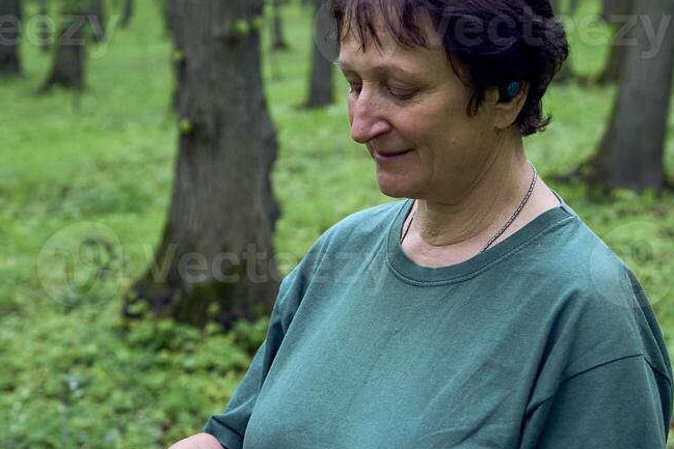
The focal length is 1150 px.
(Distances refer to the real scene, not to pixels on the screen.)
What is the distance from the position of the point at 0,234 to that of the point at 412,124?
33.0 ft

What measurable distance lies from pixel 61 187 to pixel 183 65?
6369 millimetres

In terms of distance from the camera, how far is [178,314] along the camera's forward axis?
7.78 m

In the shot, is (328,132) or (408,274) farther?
(328,132)

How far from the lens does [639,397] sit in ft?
5.42

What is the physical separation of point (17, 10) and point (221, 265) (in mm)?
21776

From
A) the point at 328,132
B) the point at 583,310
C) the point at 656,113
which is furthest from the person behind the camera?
the point at 328,132

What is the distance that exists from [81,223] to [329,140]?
502cm

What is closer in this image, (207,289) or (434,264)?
(434,264)

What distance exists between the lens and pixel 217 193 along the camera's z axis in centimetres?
778

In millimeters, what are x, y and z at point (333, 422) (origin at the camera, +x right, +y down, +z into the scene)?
(-5, 323, 1858)

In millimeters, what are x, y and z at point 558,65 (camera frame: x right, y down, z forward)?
(373, -268, 1933)

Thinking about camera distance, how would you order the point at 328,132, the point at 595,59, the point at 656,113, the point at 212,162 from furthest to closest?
the point at 595,59, the point at 328,132, the point at 656,113, the point at 212,162

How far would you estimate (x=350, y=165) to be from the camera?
13625 millimetres

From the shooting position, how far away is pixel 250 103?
7.79m

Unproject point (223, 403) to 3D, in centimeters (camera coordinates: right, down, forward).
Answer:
(-64, 102, 654)

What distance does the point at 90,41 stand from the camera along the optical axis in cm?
2718

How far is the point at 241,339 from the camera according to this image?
24.8ft

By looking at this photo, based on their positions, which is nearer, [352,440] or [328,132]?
[352,440]

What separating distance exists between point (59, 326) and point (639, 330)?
22.4 feet

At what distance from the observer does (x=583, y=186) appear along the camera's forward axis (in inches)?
438

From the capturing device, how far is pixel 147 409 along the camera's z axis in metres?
6.57

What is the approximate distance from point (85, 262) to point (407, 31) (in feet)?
27.0
